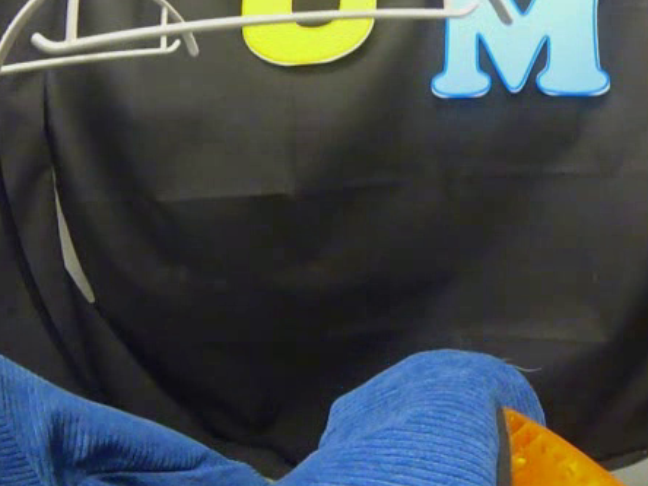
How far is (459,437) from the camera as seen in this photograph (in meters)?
0.115

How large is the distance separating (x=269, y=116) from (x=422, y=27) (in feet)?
1.119

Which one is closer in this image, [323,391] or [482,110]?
[482,110]

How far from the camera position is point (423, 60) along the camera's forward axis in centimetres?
77.9

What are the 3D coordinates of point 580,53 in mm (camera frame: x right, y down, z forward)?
(452, -402, 698)

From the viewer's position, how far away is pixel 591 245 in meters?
0.793

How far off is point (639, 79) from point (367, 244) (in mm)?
641

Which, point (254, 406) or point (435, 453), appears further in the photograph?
point (254, 406)

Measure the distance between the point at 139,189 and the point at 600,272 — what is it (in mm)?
972

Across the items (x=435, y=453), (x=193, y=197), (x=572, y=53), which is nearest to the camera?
(x=435, y=453)

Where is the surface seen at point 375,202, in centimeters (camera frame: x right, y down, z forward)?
(9.5, -8.5, 85.8)

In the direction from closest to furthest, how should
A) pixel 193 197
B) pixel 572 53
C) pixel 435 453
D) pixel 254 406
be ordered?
pixel 435 453, pixel 572 53, pixel 193 197, pixel 254 406

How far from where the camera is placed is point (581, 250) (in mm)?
802

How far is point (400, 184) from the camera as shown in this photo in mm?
845

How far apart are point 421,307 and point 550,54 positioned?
0.604 metres

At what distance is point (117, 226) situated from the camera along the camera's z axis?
38.91 inches

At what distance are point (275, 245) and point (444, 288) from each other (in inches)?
13.35

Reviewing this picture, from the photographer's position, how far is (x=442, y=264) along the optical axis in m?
0.862

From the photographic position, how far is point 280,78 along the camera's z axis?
83.3 centimetres

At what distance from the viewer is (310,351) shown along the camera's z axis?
0.971 metres

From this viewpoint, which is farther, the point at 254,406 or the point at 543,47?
the point at 254,406

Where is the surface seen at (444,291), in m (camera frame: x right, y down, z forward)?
(0.227, 0.107, 0.873)

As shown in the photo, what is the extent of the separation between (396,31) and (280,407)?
3.143 feet
